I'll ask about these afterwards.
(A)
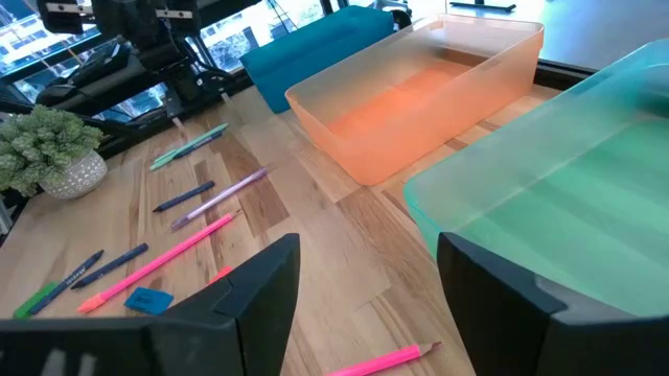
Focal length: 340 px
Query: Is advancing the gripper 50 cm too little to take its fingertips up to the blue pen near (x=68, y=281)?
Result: no
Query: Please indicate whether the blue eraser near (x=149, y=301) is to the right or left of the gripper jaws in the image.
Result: left
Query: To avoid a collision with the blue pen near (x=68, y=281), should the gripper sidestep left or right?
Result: right
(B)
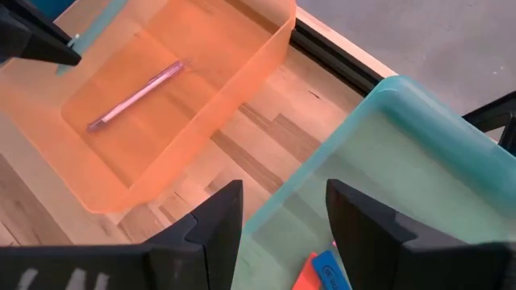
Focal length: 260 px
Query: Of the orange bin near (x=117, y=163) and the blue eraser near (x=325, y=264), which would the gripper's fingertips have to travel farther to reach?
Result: orange bin
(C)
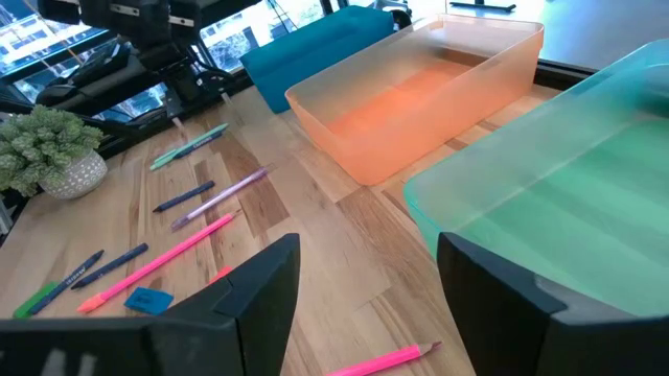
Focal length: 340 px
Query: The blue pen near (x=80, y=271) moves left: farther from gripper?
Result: yes
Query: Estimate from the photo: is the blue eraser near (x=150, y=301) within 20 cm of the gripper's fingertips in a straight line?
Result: no
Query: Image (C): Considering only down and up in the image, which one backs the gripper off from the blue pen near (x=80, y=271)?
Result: up
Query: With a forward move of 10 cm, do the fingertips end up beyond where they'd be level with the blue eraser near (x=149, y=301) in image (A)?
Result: no
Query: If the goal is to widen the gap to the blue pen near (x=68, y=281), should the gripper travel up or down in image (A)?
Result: up
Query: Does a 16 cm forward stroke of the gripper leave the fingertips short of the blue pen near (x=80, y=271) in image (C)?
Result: yes
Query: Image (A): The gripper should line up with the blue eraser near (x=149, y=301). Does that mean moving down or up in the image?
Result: down
